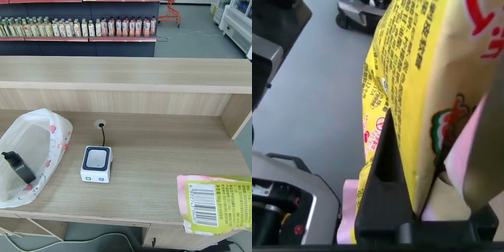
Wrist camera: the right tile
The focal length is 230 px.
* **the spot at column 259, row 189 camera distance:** 76.9cm
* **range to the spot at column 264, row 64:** 40.7cm
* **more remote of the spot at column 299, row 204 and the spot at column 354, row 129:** the spot at column 354, row 129
